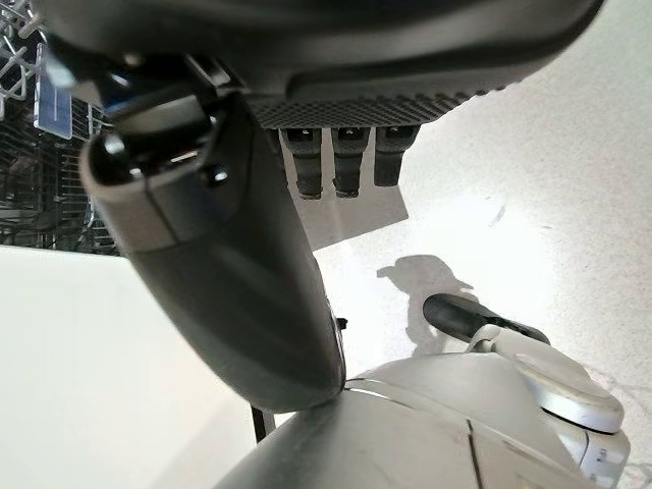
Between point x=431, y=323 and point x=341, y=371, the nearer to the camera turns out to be point x=341, y=371.
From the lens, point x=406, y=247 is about 675 millimeters away.
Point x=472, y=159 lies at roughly 649 millimeters from the camera.
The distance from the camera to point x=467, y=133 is 662 millimeters.
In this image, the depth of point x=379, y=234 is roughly 702 millimeters.
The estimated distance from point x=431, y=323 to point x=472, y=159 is 354 millimeters.
